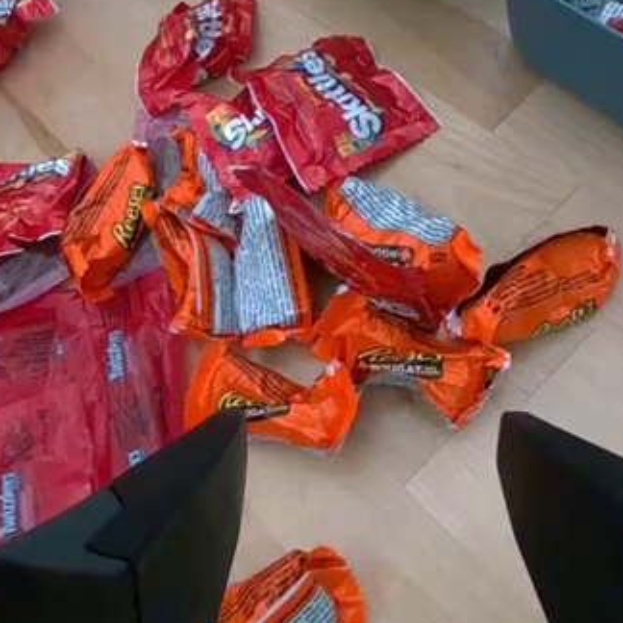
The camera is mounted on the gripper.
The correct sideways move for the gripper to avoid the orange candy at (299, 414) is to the right.
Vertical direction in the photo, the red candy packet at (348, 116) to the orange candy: down.
